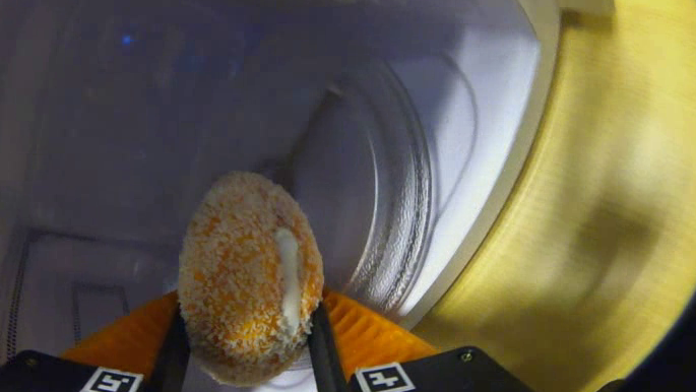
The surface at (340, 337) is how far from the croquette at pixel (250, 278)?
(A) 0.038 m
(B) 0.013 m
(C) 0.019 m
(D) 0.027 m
(A) 0.038 m
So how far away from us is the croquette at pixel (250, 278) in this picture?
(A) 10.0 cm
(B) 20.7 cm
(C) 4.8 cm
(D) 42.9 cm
(A) 10.0 cm
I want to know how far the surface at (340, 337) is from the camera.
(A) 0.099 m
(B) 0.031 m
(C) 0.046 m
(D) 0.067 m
(A) 0.099 m
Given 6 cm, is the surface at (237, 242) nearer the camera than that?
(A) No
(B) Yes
(A) No
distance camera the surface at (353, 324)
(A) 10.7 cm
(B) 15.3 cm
(A) 10.7 cm
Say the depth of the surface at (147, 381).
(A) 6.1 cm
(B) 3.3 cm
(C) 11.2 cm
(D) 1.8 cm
(A) 6.1 cm
